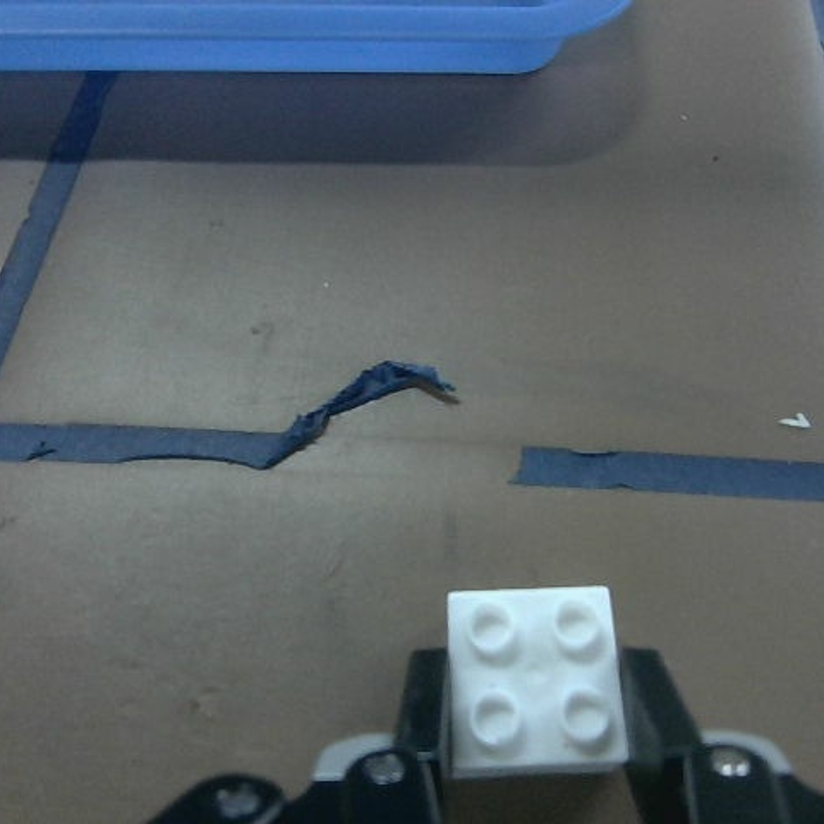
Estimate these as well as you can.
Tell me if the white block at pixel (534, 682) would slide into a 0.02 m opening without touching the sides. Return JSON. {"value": false}
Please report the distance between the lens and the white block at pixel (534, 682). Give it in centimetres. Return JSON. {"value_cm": 14.6}
